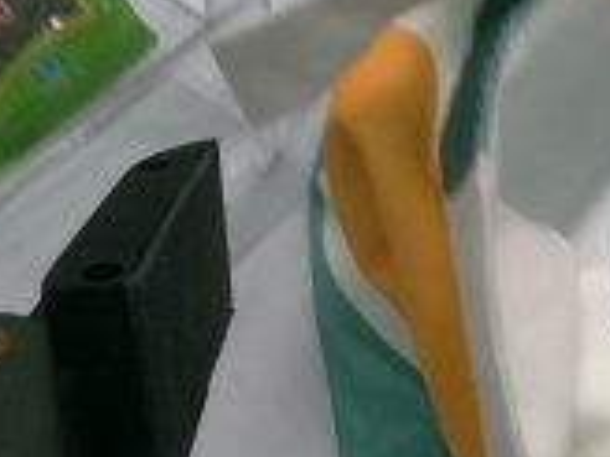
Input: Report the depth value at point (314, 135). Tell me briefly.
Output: Point (314, 135) sits about 293mm away.
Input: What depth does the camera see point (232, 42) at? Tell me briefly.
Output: Its depth is about 175mm.
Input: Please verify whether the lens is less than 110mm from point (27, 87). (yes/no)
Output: no
